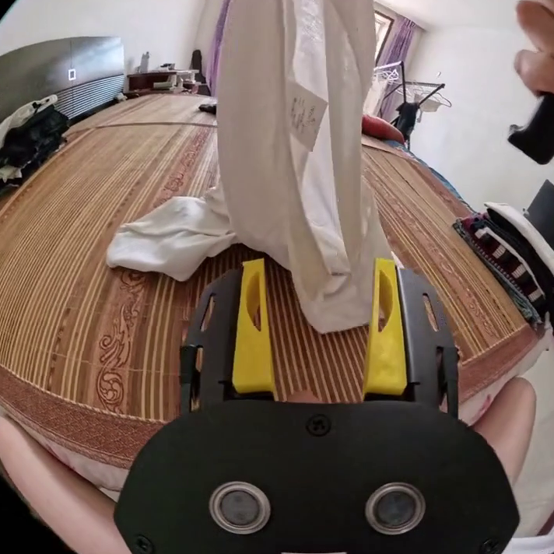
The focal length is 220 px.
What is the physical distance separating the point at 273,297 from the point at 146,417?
23.7 cm

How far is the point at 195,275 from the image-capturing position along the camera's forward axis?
0.338 metres

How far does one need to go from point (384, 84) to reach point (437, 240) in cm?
327.0

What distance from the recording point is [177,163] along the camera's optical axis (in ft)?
1.845

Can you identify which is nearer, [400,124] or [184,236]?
[184,236]

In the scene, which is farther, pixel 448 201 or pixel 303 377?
pixel 448 201

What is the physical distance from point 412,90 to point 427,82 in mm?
712

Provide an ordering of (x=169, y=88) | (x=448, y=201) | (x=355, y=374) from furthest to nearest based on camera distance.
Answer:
(x=169, y=88)
(x=448, y=201)
(x=355, y=374)

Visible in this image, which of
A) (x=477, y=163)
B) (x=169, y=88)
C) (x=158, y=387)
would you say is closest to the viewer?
(x=158, y=387)

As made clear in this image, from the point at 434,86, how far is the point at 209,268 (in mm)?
3530

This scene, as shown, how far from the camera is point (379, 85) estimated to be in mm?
2199

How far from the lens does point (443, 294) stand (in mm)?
375

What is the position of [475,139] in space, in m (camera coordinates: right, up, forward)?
(2.518, 1.780, 1.709)

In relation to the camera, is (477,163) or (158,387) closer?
(158,387)

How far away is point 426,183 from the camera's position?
817 millimetres

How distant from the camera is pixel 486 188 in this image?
1714mm

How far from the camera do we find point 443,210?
66.6 centimetres

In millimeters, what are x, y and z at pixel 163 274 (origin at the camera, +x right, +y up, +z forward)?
(-181, 2, 329)

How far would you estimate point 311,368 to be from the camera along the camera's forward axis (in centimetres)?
27.7

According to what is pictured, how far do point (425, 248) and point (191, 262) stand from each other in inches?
20.54

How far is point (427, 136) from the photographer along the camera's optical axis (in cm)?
249.6

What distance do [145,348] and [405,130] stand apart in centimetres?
316.6

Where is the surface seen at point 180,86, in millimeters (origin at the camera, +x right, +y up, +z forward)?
(-1074, 1845, 1608)
